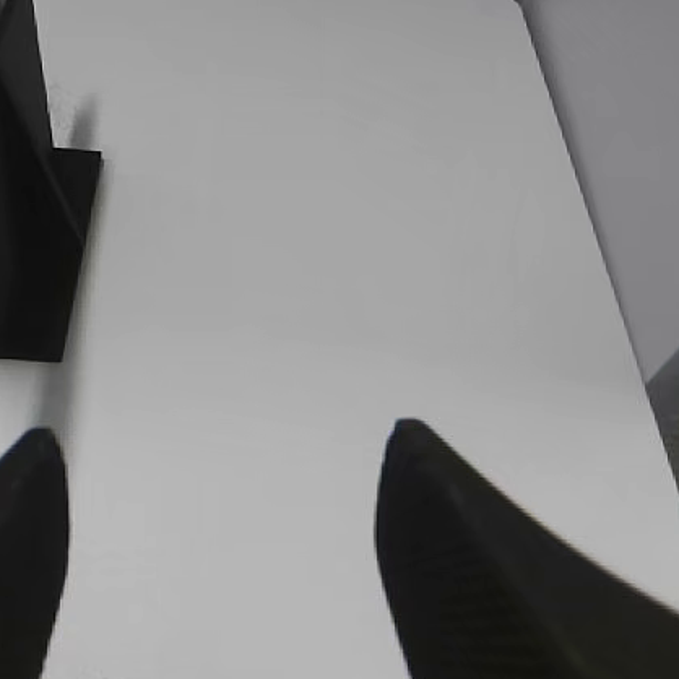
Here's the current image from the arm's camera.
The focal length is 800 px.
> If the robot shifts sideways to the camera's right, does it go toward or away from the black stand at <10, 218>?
Away from
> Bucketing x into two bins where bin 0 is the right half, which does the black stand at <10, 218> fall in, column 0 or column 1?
Column 1
